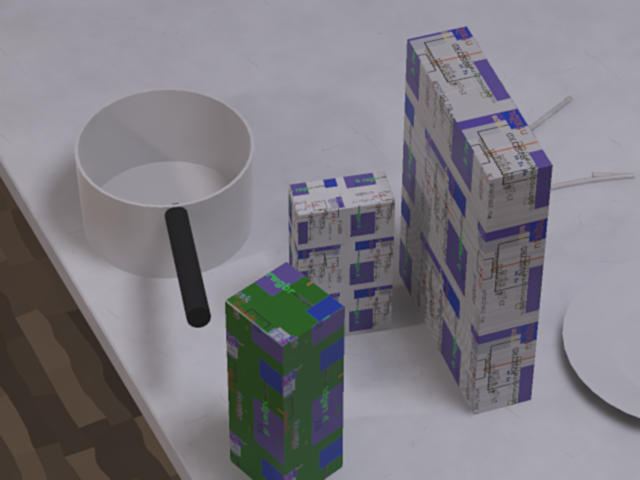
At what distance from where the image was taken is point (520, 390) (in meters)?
2.202

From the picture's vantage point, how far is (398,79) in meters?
2.540

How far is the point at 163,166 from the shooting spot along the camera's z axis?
7.994ft

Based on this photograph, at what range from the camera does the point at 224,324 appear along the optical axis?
2285 millimetres

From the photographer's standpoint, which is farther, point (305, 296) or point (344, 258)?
point (344, 258)

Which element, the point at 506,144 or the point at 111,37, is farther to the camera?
the point at 111,37

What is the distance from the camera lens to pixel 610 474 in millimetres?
2154

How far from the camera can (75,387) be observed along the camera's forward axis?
3329mm

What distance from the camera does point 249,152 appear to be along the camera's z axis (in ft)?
7.705

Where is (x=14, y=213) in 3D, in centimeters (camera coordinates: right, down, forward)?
(-44.5, -3.9, 357.7)

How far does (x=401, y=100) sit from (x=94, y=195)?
1.262 feet

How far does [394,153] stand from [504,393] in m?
0.355

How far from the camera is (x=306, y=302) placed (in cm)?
202.1

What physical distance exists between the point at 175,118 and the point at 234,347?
1.366 feet

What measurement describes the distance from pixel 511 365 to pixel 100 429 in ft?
3.942

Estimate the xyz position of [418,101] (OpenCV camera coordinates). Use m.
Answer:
(0.086, -0.121, 2.145)

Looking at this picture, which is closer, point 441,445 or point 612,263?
point 441,445
